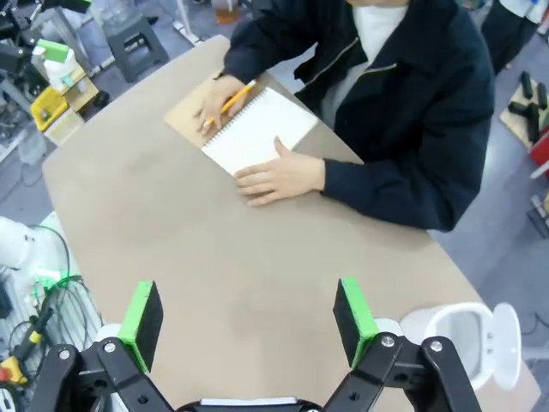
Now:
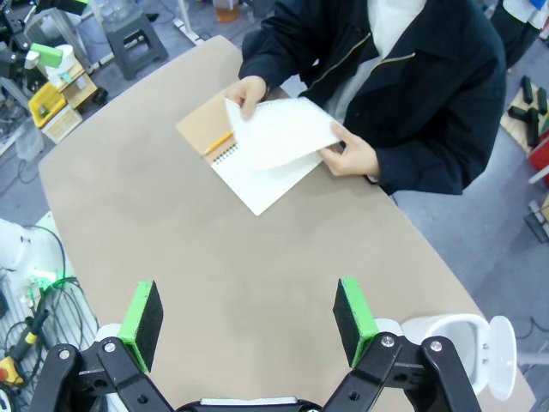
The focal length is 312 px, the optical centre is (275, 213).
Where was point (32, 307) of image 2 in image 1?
[36, 306]
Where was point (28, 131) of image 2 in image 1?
[31, 135]
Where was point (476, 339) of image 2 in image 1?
[480, 328]
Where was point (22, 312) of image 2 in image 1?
[26, 311]
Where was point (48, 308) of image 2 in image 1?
[52, 307]
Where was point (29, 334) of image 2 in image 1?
[33, 333]
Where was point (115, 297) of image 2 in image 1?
[119, 293]
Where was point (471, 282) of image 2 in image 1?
[475, 278]
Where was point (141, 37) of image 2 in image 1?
[141, 40]
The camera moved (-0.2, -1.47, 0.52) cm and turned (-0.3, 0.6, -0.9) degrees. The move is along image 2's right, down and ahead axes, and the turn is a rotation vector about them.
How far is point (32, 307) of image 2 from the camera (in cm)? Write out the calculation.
Match in image 1: (36, 306)
Lens distortion: too large to triangulate
Estimated depth ~ 60.1 cm
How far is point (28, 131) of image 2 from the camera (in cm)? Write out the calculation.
Match in image 1: (31, 135)
Lens distortion: too large to triangulate
Estimated depth ~ 170.2 cm
